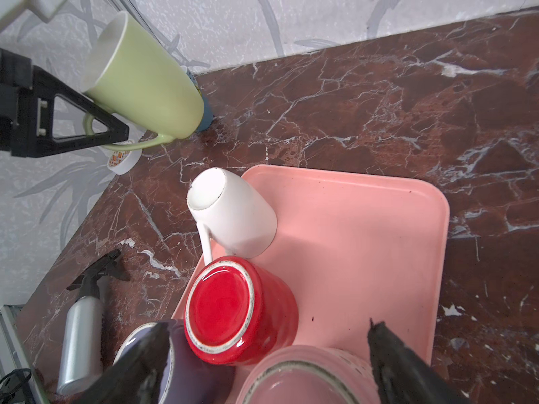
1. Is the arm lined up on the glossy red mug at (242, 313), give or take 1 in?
no
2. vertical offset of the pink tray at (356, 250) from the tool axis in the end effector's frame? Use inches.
The gripper's vertical error to the pink tray at (356, 250), expressed in its own frame, is 2.7 in down.
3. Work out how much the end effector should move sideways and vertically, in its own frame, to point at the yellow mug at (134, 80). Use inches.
The in-plane displacement from the gripper axis to the yellow mug at (134, 80) amounts to 4.6 in to the left and 3.5 in up.
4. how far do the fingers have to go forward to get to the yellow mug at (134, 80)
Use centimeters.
Something like 17.3 cm.
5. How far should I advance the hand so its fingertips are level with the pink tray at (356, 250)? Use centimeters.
The pink tray at (356, 250): 14.0 cm.
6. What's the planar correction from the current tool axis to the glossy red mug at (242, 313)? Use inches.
You'd move 0.7 in to the left and 2.7 in down.
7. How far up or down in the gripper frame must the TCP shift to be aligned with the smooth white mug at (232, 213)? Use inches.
Shift 1.2 in down.
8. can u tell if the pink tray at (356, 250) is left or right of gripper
My answer: right.
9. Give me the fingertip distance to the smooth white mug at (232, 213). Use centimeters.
Estimated at 15.8 cm.
